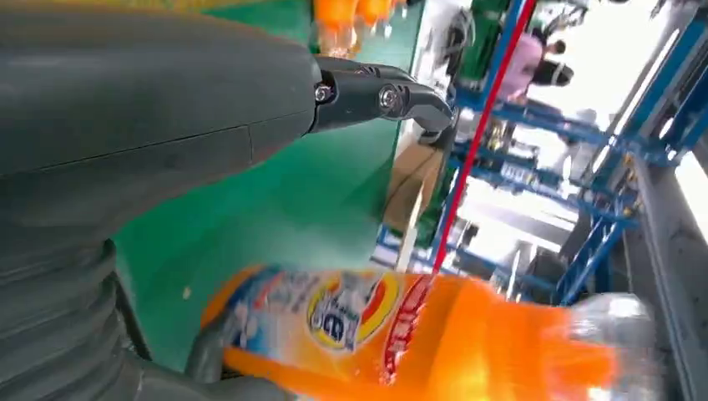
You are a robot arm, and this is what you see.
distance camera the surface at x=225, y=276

approximately 502 millimetres

